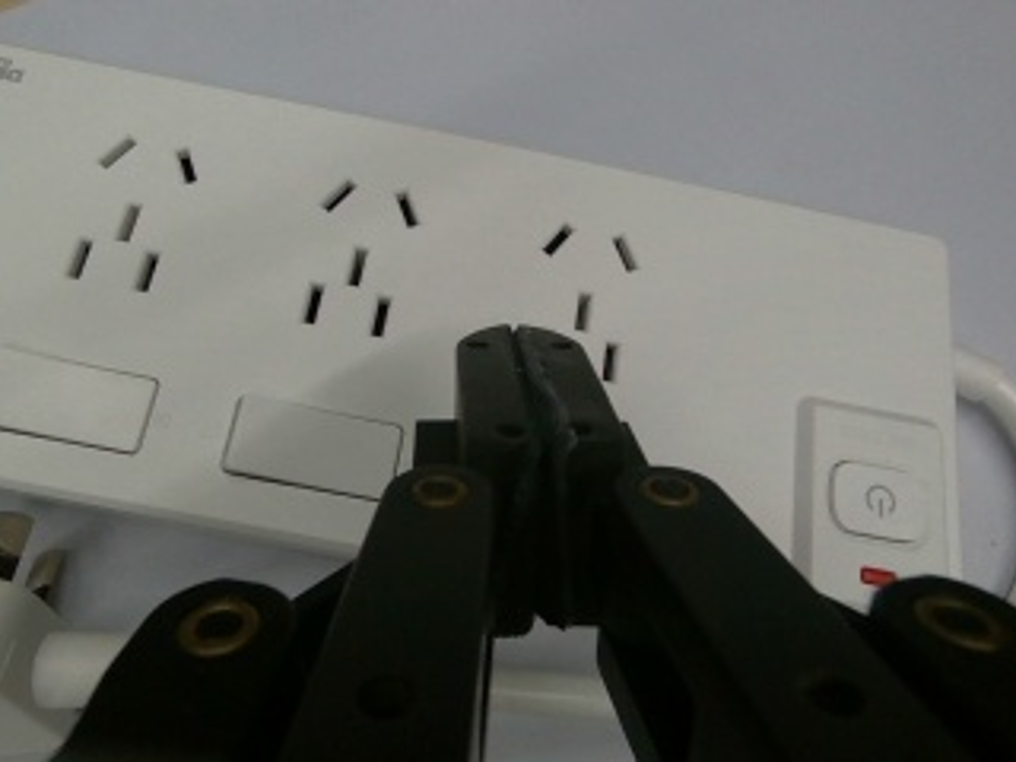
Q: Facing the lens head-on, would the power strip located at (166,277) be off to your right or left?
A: right
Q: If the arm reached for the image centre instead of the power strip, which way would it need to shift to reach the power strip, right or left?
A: left
